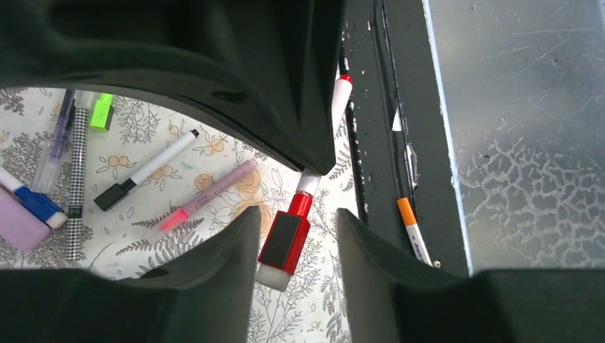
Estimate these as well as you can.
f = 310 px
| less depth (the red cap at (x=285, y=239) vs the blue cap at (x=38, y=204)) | The red cap. |
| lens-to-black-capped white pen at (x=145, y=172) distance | 27.2cm. |
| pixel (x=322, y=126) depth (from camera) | 12.3cm. |
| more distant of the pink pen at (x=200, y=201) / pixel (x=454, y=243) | Pixel (x=454, y=243). |
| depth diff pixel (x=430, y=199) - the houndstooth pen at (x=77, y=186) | 9.9cm. |
